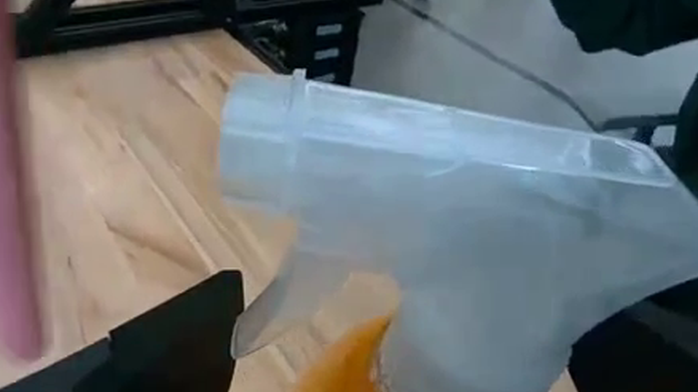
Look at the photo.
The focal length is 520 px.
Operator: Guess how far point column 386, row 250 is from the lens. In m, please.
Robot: Approximately 0.076 m
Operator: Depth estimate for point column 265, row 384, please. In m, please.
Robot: Approximately 0.318 m
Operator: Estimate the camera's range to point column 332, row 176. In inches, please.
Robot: Approximately 2.7 in
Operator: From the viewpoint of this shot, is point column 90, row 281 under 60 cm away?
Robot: Yes
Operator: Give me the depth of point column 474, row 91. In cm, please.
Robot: Approximately 240.8 cm
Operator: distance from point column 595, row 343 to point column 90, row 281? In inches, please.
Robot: Approximately 13.8 in
